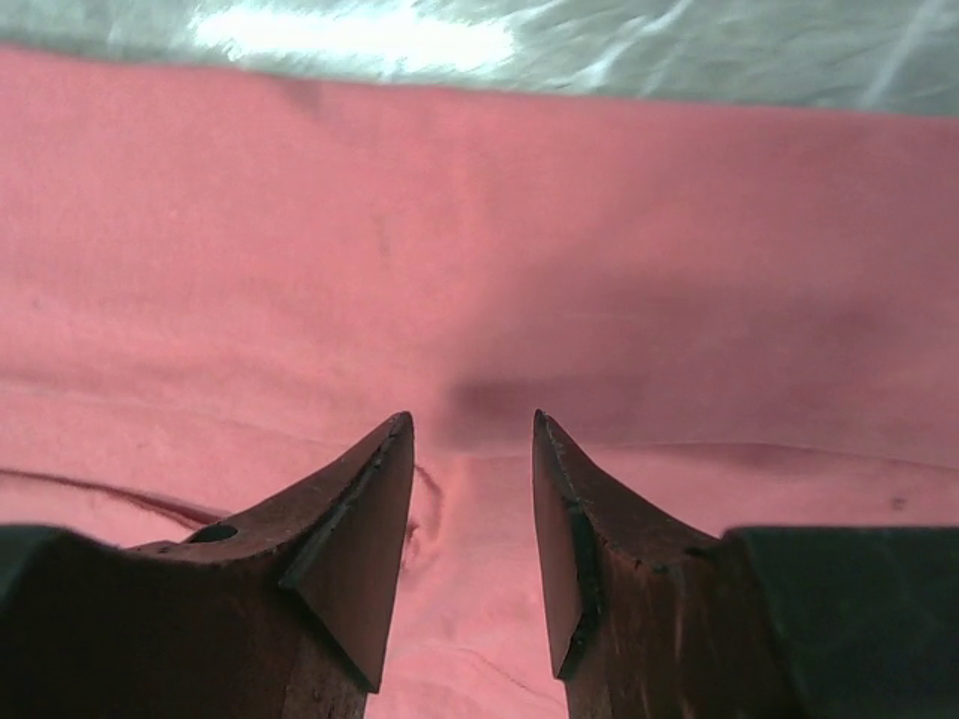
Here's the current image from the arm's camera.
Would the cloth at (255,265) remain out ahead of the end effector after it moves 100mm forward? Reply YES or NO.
NO.
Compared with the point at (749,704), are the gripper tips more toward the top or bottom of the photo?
Top.
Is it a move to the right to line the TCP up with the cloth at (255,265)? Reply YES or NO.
NO.
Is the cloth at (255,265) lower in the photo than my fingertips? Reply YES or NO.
NO.
